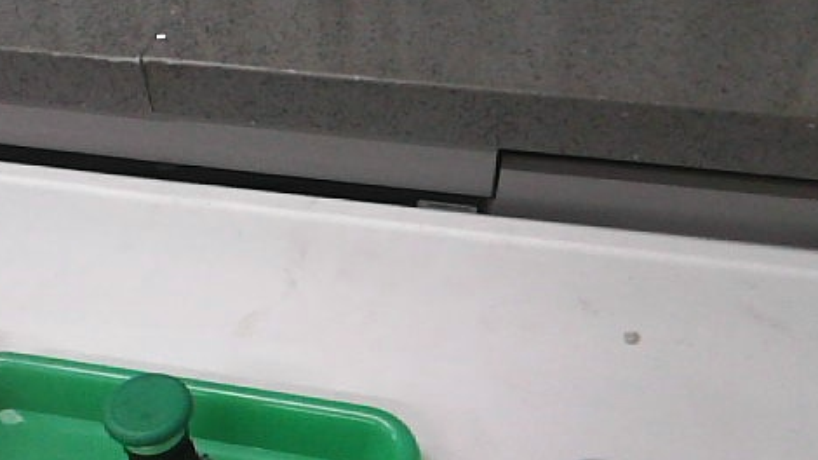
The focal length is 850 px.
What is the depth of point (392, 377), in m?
0.47
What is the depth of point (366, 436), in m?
0.42
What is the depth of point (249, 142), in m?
0.58
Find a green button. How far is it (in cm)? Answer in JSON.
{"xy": [147, 415], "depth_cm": 36.5}
